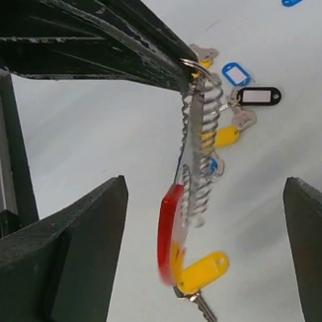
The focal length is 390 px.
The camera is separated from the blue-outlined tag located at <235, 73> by 44 centimetres.
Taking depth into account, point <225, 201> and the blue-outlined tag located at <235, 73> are 16 centimetres apart.
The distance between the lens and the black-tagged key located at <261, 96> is 40 centimetres.
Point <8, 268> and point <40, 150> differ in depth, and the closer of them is point <8, 268>.
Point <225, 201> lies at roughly 37 centimetres from the camera.
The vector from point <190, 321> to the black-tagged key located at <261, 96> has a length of 23 centimetres.
